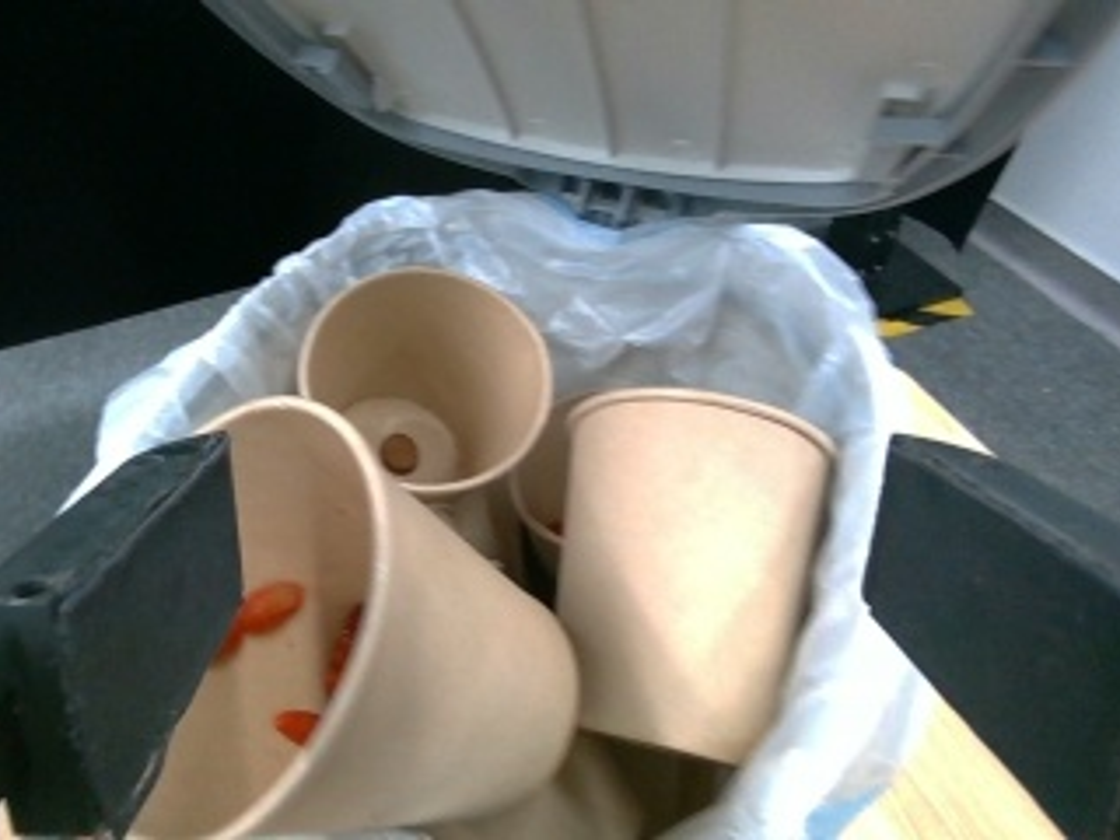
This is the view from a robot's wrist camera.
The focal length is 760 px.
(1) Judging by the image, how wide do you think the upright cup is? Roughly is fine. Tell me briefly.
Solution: 6 centimeters wide.
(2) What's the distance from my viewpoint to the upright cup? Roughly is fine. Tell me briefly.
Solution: Somewhere near 17 centimeters.
